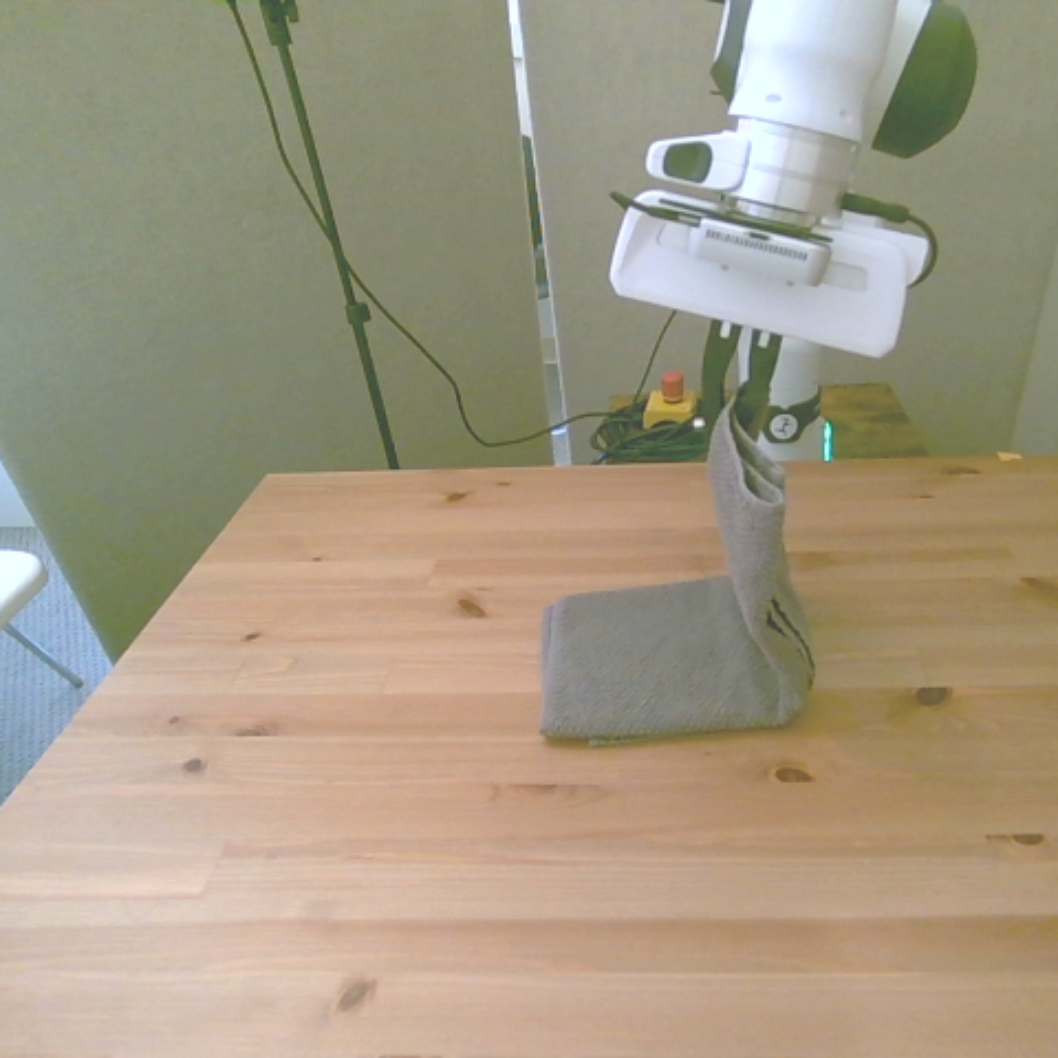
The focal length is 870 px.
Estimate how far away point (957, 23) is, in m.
0.58
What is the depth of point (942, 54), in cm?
57.5
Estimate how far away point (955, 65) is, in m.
0.58
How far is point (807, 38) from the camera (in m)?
0.50
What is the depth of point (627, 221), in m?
0.58
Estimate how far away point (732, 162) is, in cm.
53.6
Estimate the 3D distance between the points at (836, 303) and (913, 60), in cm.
17.0
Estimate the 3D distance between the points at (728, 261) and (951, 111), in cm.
19.0
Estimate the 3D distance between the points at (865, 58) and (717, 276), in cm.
15.2
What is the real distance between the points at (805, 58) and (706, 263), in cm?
13.3
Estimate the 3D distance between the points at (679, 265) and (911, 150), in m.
0.19
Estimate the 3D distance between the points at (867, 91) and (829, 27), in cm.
4.9
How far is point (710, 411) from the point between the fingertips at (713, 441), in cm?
2.8
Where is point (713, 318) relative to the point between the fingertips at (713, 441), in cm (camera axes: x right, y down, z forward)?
-0.3, -8.1, -4.4
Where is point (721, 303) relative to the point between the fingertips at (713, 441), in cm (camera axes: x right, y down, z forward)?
0.2, -8.8, -5.6
